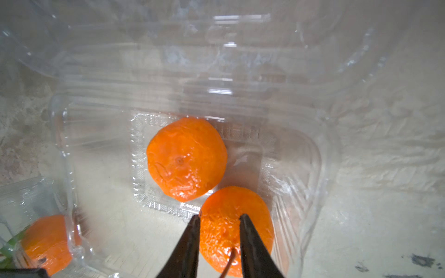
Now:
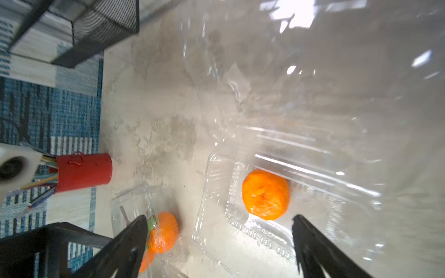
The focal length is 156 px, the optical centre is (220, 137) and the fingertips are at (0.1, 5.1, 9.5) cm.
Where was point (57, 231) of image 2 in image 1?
out of view
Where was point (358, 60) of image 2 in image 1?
out of view
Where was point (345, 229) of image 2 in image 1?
[282, 174]
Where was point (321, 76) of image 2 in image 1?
out of view
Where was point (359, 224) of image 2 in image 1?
[297, 164]
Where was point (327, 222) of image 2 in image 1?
[260, 172]
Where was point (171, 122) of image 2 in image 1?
[21, 72]
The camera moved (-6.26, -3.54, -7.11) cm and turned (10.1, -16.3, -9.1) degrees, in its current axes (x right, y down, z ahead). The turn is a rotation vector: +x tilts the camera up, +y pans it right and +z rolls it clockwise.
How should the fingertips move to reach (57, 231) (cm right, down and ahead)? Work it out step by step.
Same point in image 1: out of view, so can't triangulate
Depth: about 16.1 cm
Right of the camera: about -16.8 cm
Down from the camera: about 9.0 cm
From the fingertips = (right, down, depth) - fingertips = (-16.8, 9.0, 16.1) - (0.1, 5.1, 9.5) = (-16.9, 3.9, 6.6) cm
If I closed now, would that point be between the fingertips? no
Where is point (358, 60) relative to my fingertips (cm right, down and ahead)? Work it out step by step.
Same point in image 1: out of view, so can't triangulate
Depth: about 17.1 cm
Right of the camera: about 15.2 cm
Down from the camera: about -8.0 cm
From the fingertips = (right, down, depth) - fingertips = (15.2, -8.0, 17.1) - (0.1, 5.1, 9.5) = (15.1, -13.1, 7.6) cm
If I closed now, would that point be between the fingertips? no
